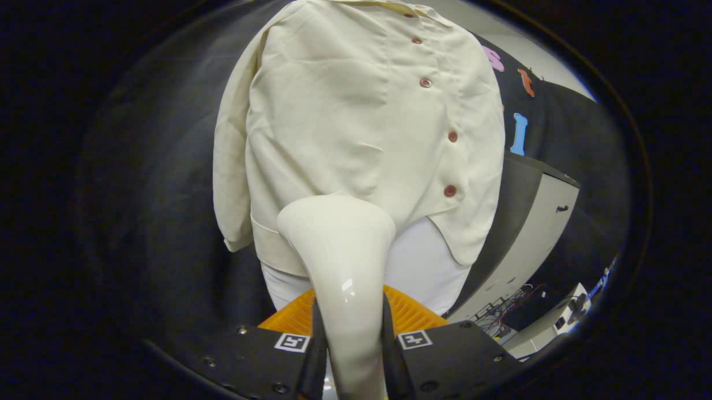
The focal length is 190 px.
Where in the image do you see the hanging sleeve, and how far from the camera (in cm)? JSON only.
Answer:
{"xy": [231, 168], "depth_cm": 17.0}

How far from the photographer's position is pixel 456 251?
22.4cm

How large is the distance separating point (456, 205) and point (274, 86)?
0.26 m

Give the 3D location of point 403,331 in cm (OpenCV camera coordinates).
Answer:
(2.5, 7.8, 6.9)

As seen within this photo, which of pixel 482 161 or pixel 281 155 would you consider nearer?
pixel 281 155

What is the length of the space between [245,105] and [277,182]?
114 millimetres

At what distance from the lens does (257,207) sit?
0.576 feet

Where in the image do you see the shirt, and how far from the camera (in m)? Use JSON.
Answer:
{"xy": [351, 116], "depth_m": 0.162}

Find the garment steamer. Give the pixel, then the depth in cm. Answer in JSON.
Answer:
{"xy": [342, 266], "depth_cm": 11.2}

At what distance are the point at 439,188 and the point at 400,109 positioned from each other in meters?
0.11

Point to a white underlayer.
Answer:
[426,266]

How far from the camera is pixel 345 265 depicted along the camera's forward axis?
0.369 feet

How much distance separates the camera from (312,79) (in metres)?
0.14

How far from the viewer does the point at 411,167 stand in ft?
0.60

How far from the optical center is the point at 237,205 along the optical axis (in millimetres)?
186

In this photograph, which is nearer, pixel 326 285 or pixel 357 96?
pixel 326 285

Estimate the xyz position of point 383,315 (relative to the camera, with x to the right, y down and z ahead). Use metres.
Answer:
(0.017, 0.082, 0.093)

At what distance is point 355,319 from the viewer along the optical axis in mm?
89

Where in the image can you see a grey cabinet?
(530, 236)

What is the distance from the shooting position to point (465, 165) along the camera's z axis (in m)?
0.20

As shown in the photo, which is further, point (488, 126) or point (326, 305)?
point (488, 126)

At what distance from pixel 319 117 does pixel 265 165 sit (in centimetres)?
7.3

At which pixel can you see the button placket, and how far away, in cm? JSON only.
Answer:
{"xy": [443, 139], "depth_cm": 18.7}
